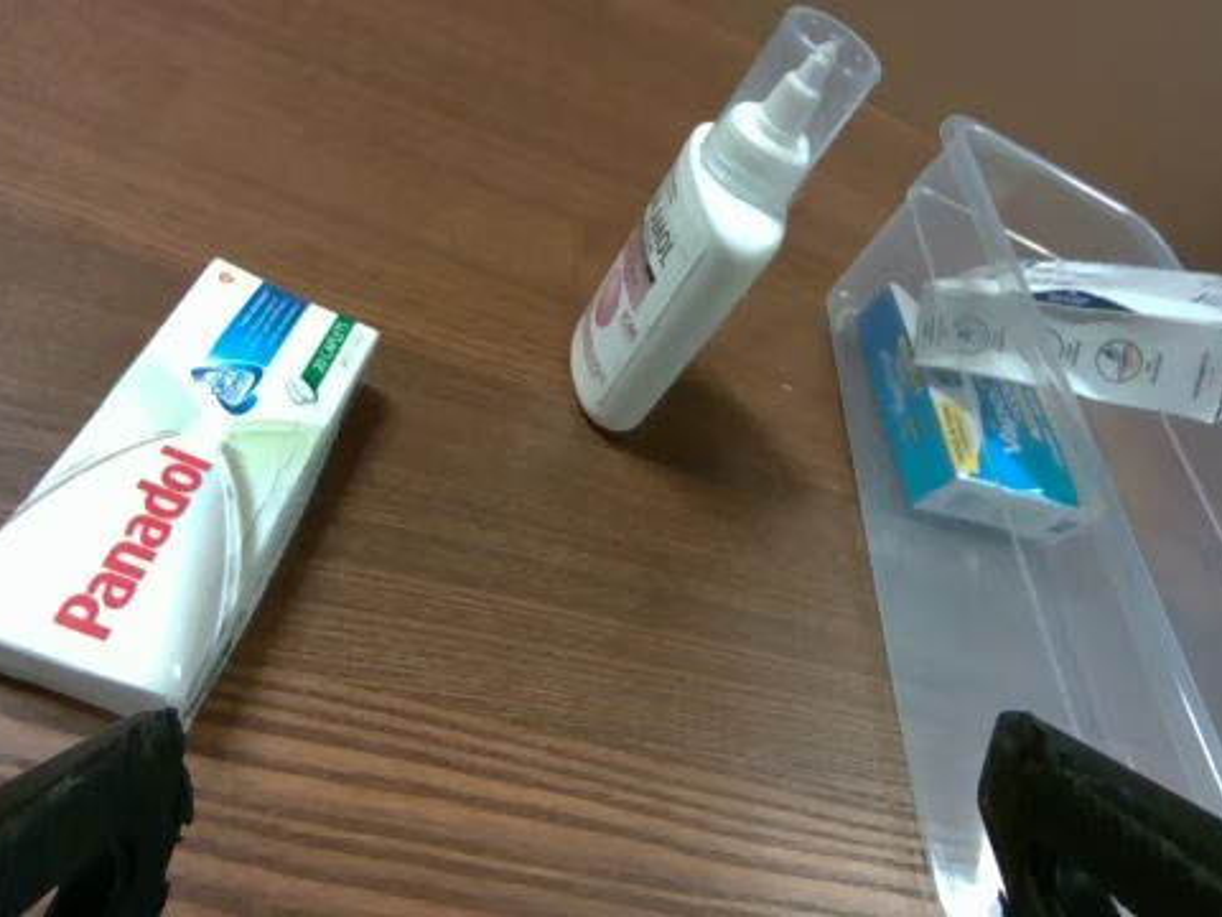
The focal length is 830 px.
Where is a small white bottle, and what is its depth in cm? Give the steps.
Pixel: (703, 243)
Edges: (661, 189), (772, 256)
Apparent size = sqrt((772 - 661)^2 + (256 - 189)^2) = 130 px
Actual size: about 3.9 cm
Distance from the camera = focal length * actual size / apparent size = 830 * 3.9 / 130 = 24.9 cm
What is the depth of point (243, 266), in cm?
27.2
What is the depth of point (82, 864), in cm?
7.7
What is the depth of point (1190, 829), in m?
0.066
